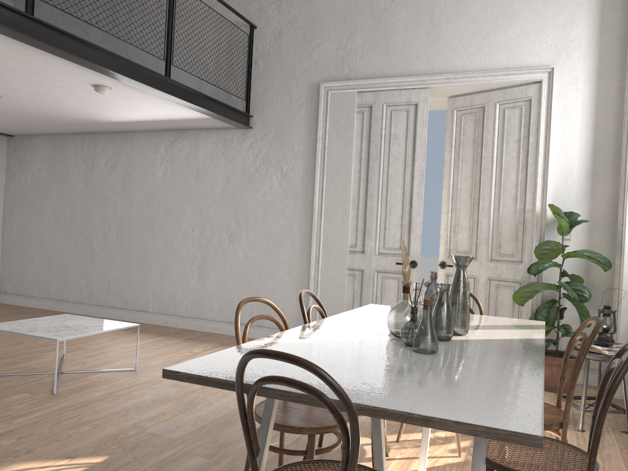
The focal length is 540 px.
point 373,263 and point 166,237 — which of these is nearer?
point 373,263

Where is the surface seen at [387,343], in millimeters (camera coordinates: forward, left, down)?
(2311, -314, 440)

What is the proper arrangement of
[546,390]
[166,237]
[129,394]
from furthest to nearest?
1. [166,237]
2. [546,390]
3. [129,394]

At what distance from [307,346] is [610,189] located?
3972 millimetres

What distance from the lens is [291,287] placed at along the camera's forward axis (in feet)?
20.2

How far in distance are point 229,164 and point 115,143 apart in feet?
5.90

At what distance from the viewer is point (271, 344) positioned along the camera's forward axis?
2157 mm

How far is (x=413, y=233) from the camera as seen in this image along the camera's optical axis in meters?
5.66

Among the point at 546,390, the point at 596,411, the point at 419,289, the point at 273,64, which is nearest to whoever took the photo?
the point at 596,411

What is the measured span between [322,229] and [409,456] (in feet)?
10.7

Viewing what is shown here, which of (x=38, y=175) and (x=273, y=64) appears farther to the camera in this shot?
(x=38, y=175)

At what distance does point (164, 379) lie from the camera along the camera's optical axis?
441cm

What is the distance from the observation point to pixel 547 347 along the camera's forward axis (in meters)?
4.61

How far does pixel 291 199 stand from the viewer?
6.19m

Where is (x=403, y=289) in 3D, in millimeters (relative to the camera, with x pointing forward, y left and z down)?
(2472, -408, 225)

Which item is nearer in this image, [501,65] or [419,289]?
[419,289]

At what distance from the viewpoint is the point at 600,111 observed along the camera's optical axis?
4.97 metres

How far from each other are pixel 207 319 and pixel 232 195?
1.53m

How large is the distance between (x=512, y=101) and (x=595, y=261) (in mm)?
1807

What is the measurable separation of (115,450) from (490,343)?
206 centimetres

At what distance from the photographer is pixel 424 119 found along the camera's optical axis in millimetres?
5631

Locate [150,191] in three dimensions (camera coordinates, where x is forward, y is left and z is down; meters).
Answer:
(6.98, 2.10, -0.62)

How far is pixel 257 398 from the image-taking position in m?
4.01
